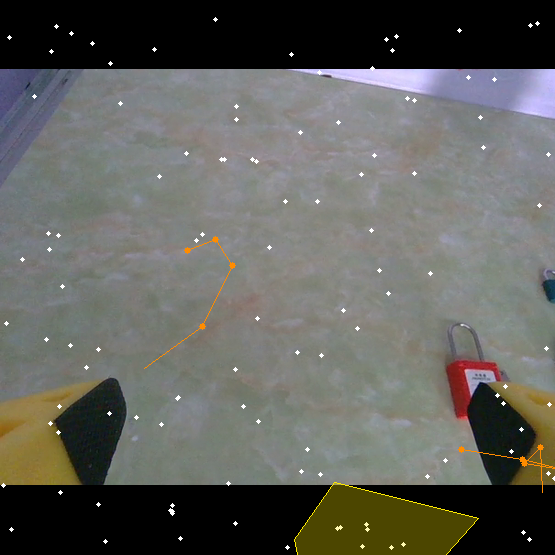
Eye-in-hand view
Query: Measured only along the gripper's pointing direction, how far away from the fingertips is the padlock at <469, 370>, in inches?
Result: About 6.2 in, forward only.
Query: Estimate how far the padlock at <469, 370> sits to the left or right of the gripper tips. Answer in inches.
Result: Maybe 5.8 in right.
